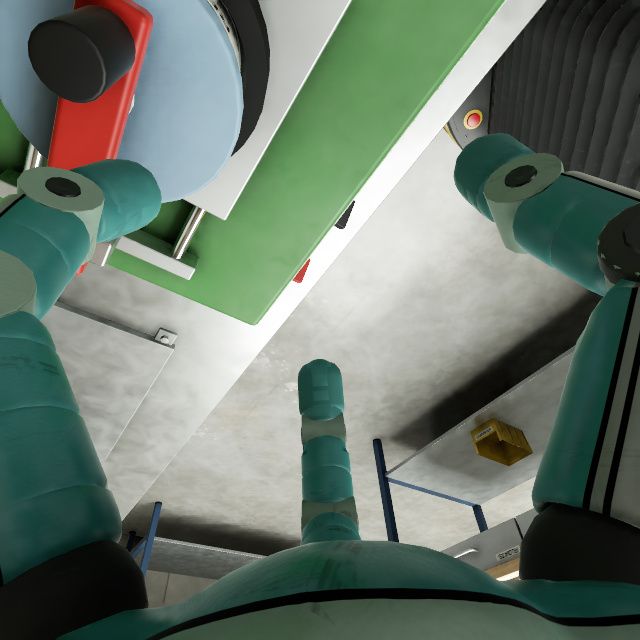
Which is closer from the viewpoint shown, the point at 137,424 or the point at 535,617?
the point at 535,617

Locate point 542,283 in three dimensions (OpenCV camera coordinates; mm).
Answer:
(942, -154, 1772)

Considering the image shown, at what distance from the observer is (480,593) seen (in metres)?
0.029

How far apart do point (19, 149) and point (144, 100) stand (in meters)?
0.207

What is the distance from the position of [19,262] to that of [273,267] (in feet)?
1.116

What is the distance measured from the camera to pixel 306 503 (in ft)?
0.450

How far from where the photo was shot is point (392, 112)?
31.8cm

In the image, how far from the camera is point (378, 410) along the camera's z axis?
2335mm

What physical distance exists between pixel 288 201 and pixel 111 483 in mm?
854

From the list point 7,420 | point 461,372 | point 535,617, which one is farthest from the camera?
point 461,372

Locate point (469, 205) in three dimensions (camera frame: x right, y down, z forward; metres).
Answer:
(0.539, -0.413, 1.509)

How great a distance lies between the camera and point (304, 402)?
0.530 ft

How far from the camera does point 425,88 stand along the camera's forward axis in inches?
12.12

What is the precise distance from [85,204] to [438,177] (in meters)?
1.490

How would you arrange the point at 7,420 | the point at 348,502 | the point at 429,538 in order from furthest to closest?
the point at 429,538, the point at 348,502, the point at 7,420

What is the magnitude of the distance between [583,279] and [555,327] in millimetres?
2154

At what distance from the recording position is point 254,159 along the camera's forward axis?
307mm

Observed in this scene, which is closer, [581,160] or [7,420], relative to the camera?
[7,420]

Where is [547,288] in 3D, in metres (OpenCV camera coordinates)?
(0.974, -0.135, 1.792)

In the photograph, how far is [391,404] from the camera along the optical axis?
2303 millimetres

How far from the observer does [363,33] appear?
283mm

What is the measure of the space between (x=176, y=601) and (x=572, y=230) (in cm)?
396.1

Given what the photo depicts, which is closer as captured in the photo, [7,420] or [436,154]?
[7,420]
